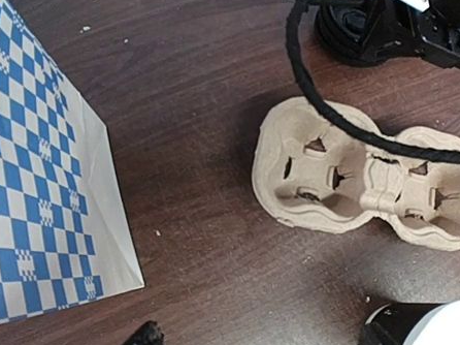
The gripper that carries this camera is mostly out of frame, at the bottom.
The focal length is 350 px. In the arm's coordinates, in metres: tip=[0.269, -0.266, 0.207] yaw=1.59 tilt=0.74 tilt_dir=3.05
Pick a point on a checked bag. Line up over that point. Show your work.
Checked bag: at (1, 162)
Where the gripper would land: (239, 293)
Error right in the image ≈ -0.099 m
Error up in the image ≈ 0.055 m
Image right, in the arm's axes = (cos(yaw), sin(yaw)) = (cos(1.59), sin(1.59)) = (-0.019, 1.000)
Image up, in the arm's axes = (-sin(yaw), cos(yaw)) = (-1.000, -0.019)
Move = error right · image right + error up · image up = -0.099 · (-0.019, 1.000) + 0.055 · (-1.000, -0.019) = (-0.053, -0.100) m
Target = tip + move = (0.269, -0.266) + (-0.053, -0.100) = (0.216, -0.366) m
Length of the move = √((-0.053)² + (-0.100)²) = 0.113 m
Already lined up (within 0.02 m)? 0.113 ≥ 0.02, so no
